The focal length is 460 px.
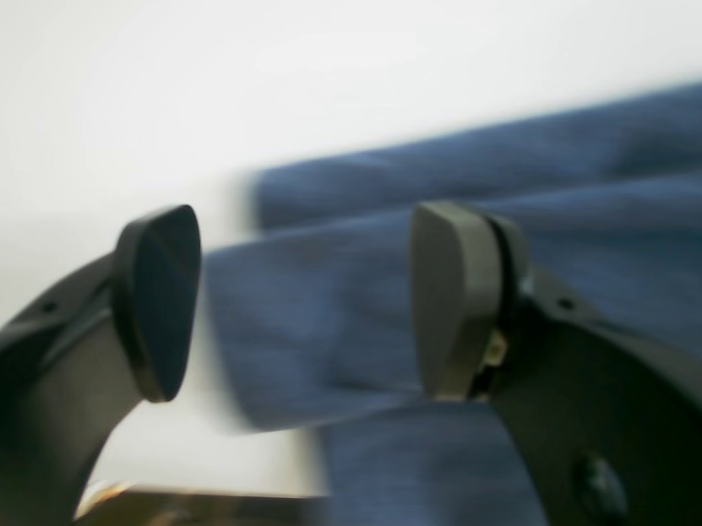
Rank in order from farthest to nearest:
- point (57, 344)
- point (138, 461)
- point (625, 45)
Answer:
1. point (138, 461)
2. point (625, 45)
3. point (57, 344)

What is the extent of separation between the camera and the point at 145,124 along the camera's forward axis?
7.67 inches

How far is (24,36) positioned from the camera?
0.649 ft

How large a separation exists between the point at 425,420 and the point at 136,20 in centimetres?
21.0

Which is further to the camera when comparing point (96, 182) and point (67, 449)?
point (96, 182)

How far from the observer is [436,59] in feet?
0.550

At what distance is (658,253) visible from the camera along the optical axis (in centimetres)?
17.4

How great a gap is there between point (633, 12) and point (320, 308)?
15.3 centimetres

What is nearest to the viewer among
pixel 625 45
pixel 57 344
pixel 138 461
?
pixel 57 344

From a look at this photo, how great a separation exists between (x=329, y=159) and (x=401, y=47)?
1.90 inches

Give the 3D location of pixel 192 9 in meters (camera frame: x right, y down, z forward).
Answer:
(-0.065, -0.103, 0.181)

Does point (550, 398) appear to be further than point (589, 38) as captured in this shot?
No

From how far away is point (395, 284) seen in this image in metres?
0.192

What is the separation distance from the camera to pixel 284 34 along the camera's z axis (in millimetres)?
176

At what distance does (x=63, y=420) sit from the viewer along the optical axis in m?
0.068

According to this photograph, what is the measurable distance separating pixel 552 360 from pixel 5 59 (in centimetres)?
25.7

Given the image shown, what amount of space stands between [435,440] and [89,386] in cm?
16.0

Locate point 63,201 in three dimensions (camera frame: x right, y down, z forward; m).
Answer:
(-0.137, -0.029, 0.209)

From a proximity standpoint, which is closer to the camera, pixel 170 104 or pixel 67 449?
pixel 67 449

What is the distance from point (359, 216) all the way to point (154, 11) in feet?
0.397

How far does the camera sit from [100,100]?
7.74 inches

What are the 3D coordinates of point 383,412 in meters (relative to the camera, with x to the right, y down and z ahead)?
(0.014, 0.066, 0.203)

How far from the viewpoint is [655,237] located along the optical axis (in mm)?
173
